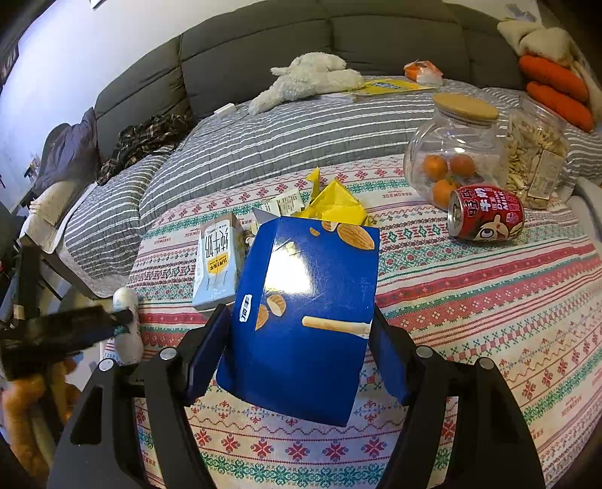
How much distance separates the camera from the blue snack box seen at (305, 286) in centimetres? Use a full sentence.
From where the picture was taken, the blue snack box seen at (305, 286) is about 9.9 cm away.

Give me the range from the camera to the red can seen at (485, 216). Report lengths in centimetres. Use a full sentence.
From the viewpoint of this photo, the red can seen at (485, 216) is 16.5 cm away.

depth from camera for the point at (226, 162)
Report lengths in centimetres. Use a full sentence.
In camera coordinates, the point at (226, 162) has a depth of 37.3 cm.

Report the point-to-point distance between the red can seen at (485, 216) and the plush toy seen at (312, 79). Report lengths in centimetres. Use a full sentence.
The distance from the red can seen at (485, 216) to the plush toy seen at (312, 79) is 46.3 cm.

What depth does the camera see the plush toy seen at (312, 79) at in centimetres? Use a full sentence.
The estimated depth of the plush toy seen at (312, 79) from the camera is 42.5 cm.

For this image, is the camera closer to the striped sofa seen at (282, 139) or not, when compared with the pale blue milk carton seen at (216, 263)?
no

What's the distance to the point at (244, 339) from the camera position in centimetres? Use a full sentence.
The camera sees the point at (244, 339) at a depth of 9.6 cm.

